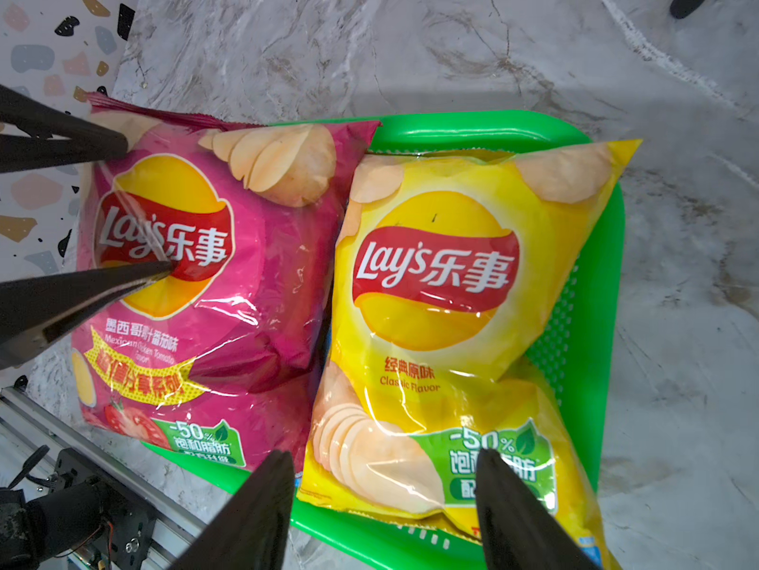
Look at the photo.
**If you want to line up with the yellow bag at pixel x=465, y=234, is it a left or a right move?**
Right

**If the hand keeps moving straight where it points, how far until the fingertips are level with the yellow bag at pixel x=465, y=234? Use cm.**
7.7 cm

